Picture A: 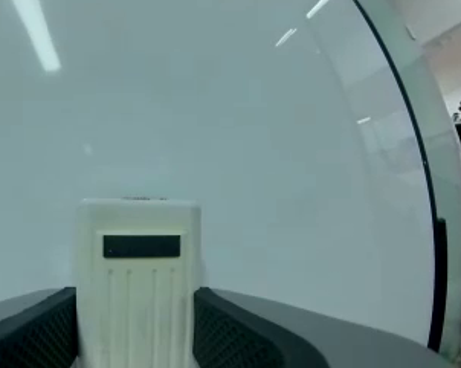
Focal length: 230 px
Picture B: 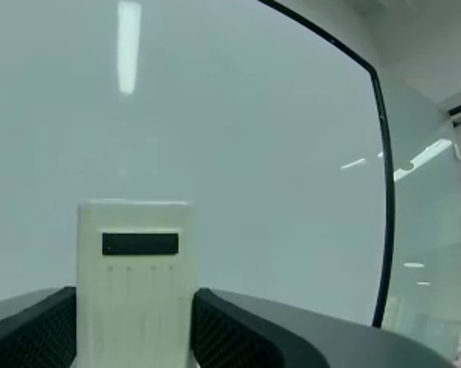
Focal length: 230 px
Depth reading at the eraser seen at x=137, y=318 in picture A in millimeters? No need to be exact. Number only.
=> 81
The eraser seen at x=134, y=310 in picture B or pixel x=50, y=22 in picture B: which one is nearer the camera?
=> eraser seen at x=134, y=310 in picture B
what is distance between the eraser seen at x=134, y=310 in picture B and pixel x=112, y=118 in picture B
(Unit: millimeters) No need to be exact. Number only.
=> 135
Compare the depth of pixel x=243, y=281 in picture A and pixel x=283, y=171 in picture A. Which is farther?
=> pixel x=283, y=171 in picture A
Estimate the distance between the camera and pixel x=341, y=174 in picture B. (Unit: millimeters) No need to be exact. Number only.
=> 259
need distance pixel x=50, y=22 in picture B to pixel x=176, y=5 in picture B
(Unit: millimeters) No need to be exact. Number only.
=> 136
